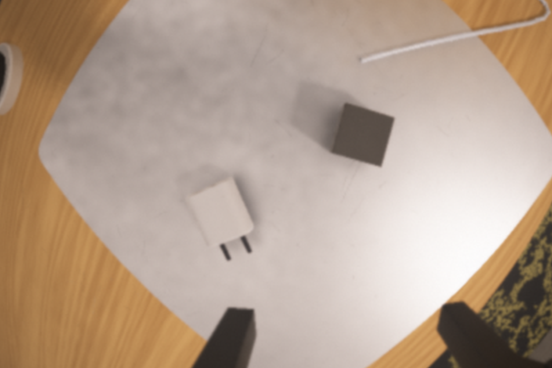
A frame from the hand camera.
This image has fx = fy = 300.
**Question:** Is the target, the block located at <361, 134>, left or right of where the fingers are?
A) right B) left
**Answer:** A

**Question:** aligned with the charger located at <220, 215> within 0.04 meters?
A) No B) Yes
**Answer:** A

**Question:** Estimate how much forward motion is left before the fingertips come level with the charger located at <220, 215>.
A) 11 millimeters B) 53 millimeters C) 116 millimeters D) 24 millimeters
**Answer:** C

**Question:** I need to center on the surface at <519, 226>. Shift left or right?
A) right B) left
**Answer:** A

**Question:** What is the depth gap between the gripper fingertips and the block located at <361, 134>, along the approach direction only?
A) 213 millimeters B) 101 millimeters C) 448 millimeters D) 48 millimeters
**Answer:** B

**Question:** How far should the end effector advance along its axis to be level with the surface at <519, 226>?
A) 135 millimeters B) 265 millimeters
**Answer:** A

